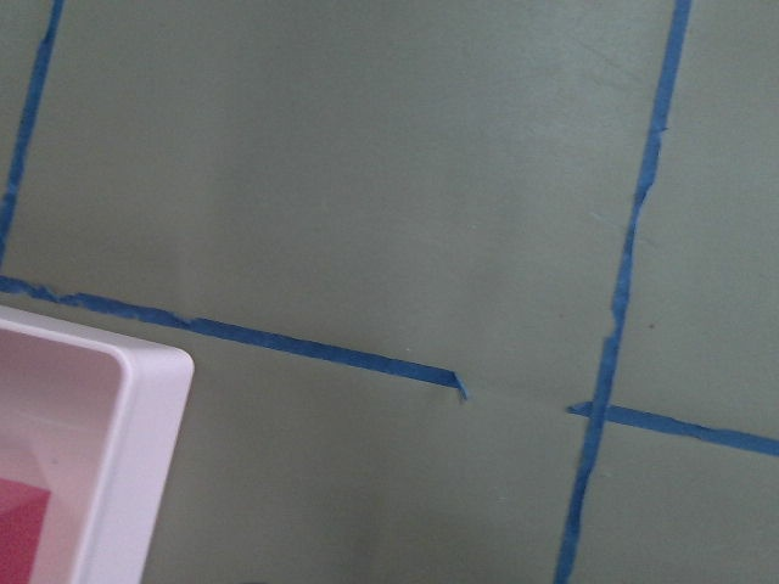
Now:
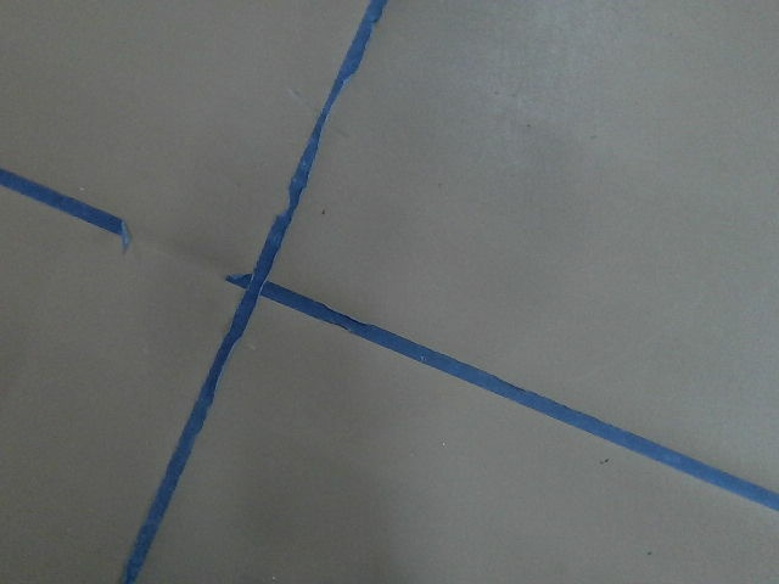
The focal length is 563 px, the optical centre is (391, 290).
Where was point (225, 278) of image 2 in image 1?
[567, 410]
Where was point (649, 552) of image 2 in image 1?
out of view
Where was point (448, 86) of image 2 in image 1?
[750, 177]
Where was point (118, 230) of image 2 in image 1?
[451, 382]
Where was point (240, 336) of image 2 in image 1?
[594, 466]
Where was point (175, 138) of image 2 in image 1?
[489, 281]
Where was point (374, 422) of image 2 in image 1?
[749, 529]
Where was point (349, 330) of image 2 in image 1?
[704, 439]
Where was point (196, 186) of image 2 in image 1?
[519, 325]
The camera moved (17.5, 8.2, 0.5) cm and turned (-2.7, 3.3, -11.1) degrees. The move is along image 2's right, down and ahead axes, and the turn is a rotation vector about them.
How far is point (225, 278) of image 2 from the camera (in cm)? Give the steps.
In image 1: (567, 410)
Lens distortion: small
Corrected for the turn = (567, 410) rotated by (2.7, -3.3, 11.1) degrees = (508, 409)
Parallax in x = 508 - 225 = 283 px
Pixels from centre = 508 - 391 = 117 px
Depth = (focal length * move right - pixels from centre * move ahead) / parallax = (563 * 17.5 - 117 * 0.5) / 283 = (9852.5 - 58.5) / 283 = 9794 / 283 = 34.6 cm
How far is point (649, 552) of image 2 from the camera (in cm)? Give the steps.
In image 1: out of view, so can't triangulate
Estimated depth ≈ 35.0 cm
